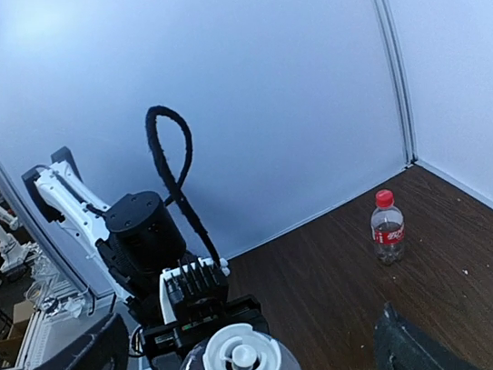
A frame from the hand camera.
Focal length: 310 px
The white cap seen at [241, 359] lies at roughly 0.107 m from the camera.
Depth aside, aligning with the white cap seen at [241, 359] needs a move of 0.004 m left and 0.025 m down.
